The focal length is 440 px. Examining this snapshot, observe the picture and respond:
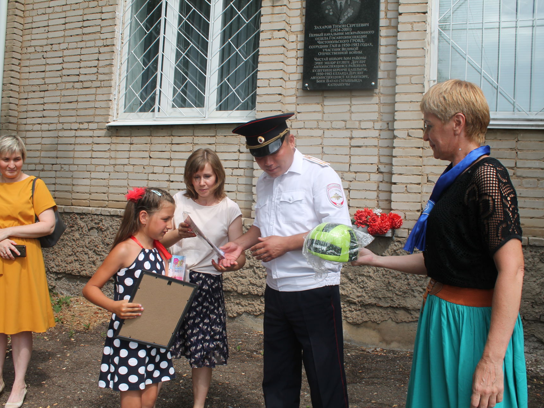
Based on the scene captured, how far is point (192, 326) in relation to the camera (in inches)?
111

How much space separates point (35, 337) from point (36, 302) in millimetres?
1732

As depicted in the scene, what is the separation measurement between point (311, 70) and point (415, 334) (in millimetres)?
2854

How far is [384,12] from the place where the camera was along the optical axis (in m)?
4.47

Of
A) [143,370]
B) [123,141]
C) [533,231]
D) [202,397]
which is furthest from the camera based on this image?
[123,141]

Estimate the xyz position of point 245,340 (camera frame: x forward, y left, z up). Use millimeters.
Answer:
(4462, 263, -1377)

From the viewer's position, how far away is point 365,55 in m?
4.47

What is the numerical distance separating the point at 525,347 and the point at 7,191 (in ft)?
14.3

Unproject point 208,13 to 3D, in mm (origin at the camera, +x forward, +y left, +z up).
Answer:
(5361, 772, 2303)

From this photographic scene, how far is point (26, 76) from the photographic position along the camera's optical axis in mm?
5883

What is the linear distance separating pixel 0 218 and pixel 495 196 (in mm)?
3148

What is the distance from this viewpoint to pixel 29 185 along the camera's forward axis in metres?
3.24

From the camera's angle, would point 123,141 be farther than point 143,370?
Yes

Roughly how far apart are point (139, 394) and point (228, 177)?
9.59 feet

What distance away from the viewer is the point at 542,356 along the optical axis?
392 centimetres

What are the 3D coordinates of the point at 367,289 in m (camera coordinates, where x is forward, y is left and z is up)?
(4.33, -0.94, -0.84)

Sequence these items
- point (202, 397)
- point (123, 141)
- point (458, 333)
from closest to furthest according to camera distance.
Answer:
point (458, 333) → point (202, 397) → point (123, 141)

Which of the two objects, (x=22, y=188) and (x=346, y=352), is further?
(x=346, y=352)

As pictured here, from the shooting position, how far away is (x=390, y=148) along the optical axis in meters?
4.41

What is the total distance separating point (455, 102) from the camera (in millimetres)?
1579

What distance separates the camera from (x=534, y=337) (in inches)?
155

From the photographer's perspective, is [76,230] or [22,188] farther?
[76,230]

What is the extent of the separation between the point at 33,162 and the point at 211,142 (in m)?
2.55
